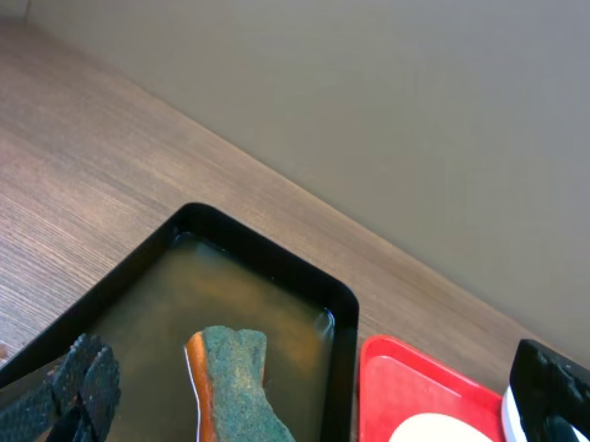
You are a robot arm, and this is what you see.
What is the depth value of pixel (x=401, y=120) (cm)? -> 55.8 cm
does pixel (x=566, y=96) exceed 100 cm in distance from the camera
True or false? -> False
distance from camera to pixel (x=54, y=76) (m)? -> 0.518 m
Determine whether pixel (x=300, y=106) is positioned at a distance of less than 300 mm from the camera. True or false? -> False
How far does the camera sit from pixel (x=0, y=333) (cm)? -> 24.2 cm
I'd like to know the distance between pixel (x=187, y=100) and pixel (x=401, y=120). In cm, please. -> 32.2 cm
